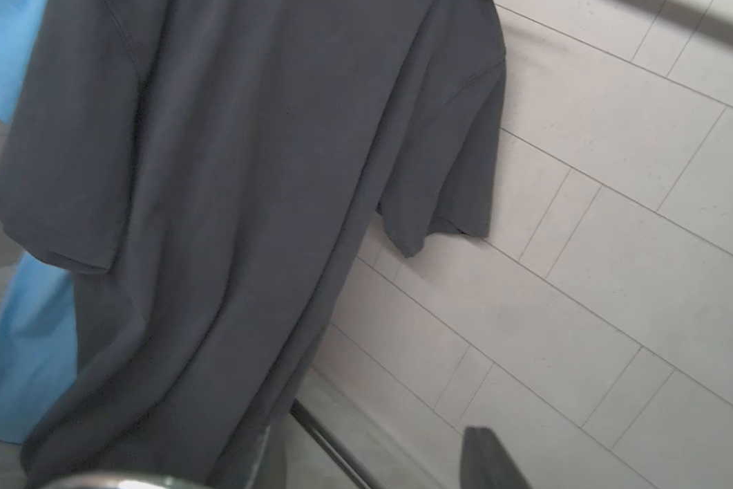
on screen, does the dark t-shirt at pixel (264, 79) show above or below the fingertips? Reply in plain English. In the frame, the dark t-shirt at pixel (264, 79) is above the fingertips.
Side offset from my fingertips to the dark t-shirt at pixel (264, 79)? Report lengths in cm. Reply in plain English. Probably 9.6 centimetres left.
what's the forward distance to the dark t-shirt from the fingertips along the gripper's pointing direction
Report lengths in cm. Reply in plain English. Estimated 33.4 centimetres.
